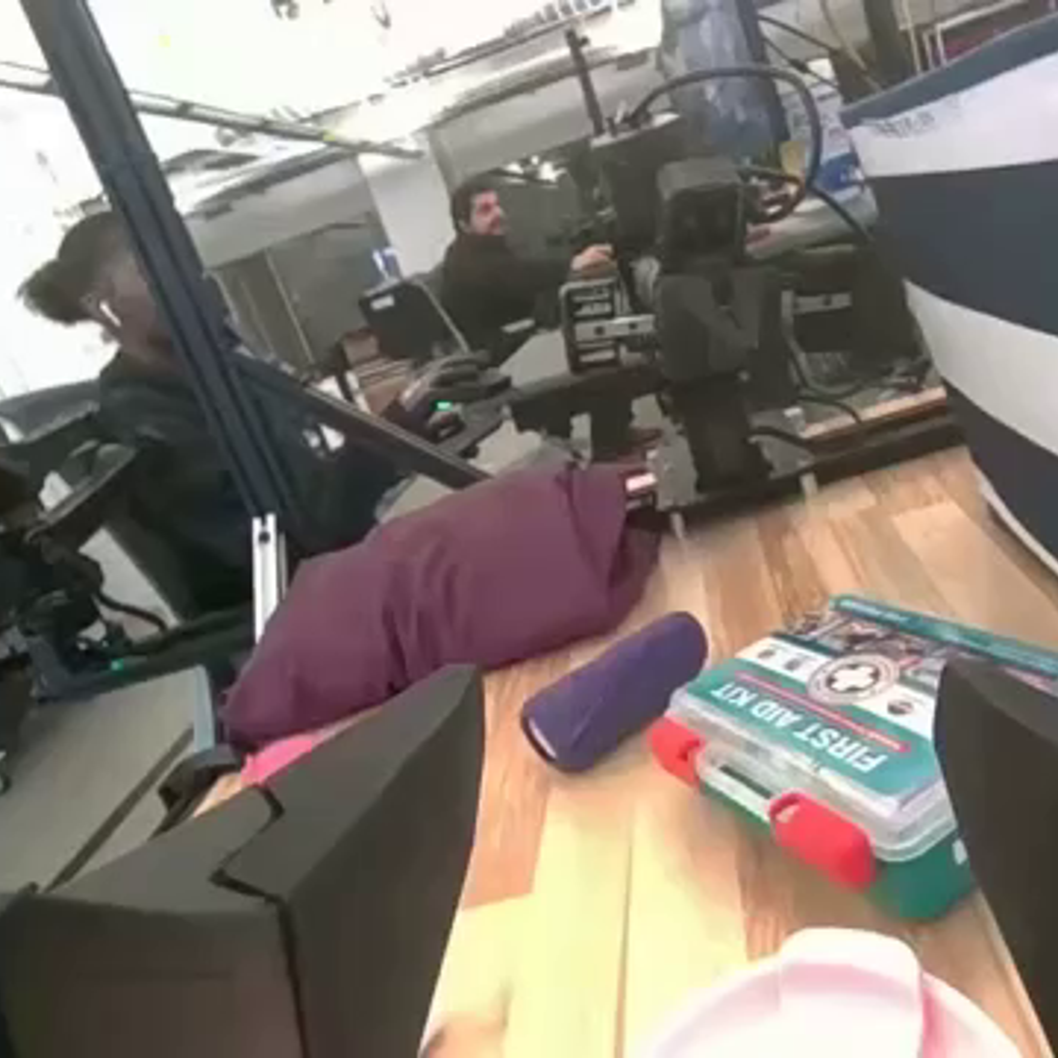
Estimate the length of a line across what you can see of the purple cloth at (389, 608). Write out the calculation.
True size ≈ 27.6 cm
Edges: (250, 655), (629, 529)
Size in pixels = √((629 - 250)² + (655 - 529)²) = 399 px
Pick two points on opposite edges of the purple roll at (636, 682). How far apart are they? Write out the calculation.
True size ≈ 10.8 cm
Edges: (534, 748), (703, 640)
Size in pixels = √((703 - 534)² + (748 - 640)²) = 201 px
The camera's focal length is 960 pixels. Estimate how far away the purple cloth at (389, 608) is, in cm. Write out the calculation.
Depth = focal length × true size / size in pixels = 960 × 27.6 / 399 = 66.4 cm
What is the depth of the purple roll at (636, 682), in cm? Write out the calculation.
Depth = focal length × true size / size in pixels = 960 × 10.8 / 201 = 51.6 cm
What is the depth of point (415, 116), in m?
4.376
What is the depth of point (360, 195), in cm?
442.4
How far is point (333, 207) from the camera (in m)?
4.414
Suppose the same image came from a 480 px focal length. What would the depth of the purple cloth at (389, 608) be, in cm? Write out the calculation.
Depth = focal length × true size / size in pixels = 480 × 27.6 / 399 = 33.2 cm
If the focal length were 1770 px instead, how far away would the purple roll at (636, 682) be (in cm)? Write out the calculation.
Depth = focal length × true size / size in pixels = 1770 × 10.8 / 201 = 95.1 cm
